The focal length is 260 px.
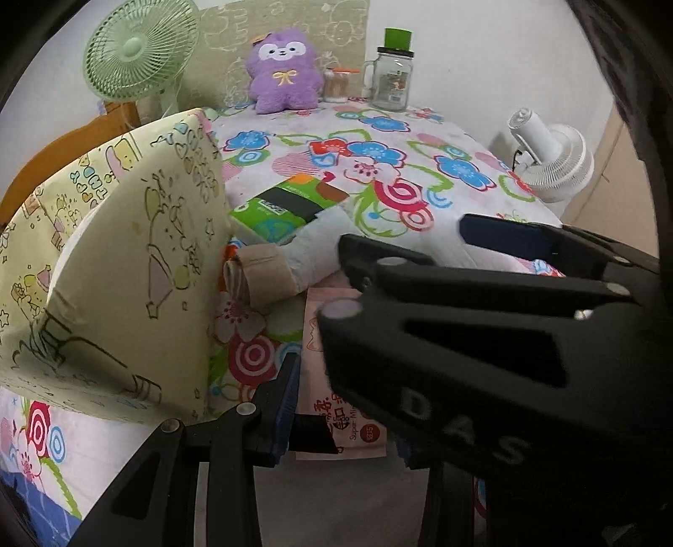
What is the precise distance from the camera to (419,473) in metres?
0.097

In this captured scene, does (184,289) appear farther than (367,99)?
No

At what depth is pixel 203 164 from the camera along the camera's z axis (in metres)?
0.116

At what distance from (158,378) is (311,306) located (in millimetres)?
89

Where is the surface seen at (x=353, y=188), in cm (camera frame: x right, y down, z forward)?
(1.3, -9.6, 22.1)

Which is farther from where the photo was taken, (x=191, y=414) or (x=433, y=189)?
(x=433, y=189)

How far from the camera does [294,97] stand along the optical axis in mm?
368

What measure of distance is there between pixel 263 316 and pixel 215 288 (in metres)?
0.033

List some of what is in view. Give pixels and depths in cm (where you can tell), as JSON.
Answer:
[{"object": "purple plush", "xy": [284, 72]}, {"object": "beige rolled cloth", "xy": [257, 278], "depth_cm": 12.6}, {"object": "flowered tablecloth", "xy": [379, 168], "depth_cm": 24.7}, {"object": "yellow cartoon-print fabric box", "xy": [126, 253], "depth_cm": 5.6}, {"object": "pink tissue pack", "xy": [349, 425], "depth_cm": 10.3}, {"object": "green tissue pack", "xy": [286, 206], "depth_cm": 16.1}]

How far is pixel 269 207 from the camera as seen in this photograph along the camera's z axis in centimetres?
16.1

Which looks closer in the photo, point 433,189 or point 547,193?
point 433,189

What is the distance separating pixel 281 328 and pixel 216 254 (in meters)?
0.059

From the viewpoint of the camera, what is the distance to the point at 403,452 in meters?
0.070

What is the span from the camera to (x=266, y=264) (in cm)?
13.0

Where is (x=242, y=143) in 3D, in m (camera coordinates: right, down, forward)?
(-0.130, -0.203, 0.290)

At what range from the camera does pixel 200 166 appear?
0.366 feet

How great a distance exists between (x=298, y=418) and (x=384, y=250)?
0.078 metres

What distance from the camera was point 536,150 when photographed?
467 mm
